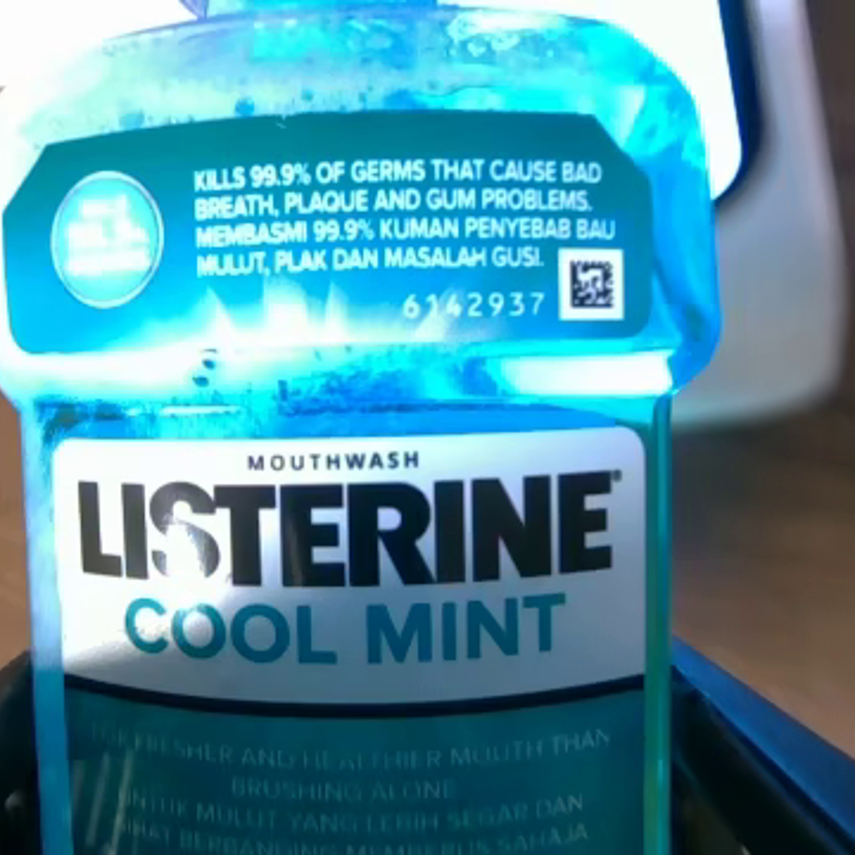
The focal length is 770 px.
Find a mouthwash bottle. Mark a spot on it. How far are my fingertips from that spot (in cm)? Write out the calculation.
Where the fingertips would meet: at (321, 707), depth: about 9.5 cm
Mouthwash bottle: at (343, 222), depth: about 6.4 cm
Forward = object depth - fingertip depth = 6.4 - 9.5 = -3.1 cm
Right of the fingertips: about 0.2 cm
Down from the fingertips: about -5.2 cm
Distance = sqrt(forward^2 + right^2 + down^2) = sqrt((-3.1)^2 + 0.2^2 + (-5.2)^2) = 6.1 cm
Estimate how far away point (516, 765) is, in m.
0.07
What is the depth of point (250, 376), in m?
0.07
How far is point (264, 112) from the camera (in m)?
0.07
